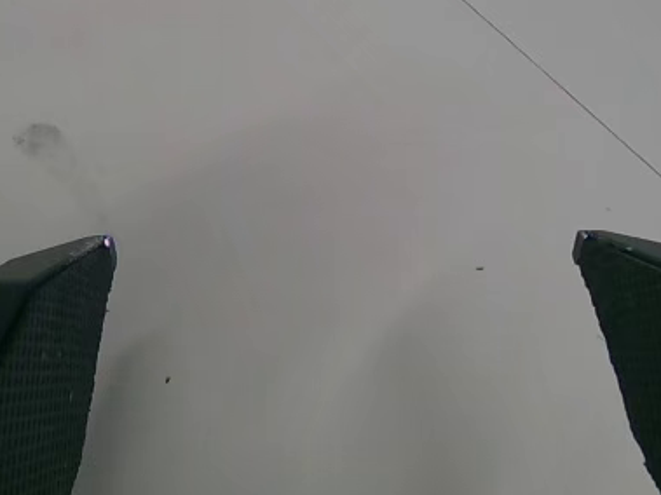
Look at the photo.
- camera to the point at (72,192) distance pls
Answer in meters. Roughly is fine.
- About 0.14 m
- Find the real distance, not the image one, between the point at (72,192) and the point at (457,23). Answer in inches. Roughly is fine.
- About 6 in
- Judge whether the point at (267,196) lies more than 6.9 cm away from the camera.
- Yes
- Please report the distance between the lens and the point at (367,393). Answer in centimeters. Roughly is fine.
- About 14 cm
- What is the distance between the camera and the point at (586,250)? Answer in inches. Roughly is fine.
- About 4 in
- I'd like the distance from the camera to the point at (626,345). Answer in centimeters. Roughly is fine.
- About 9 cm
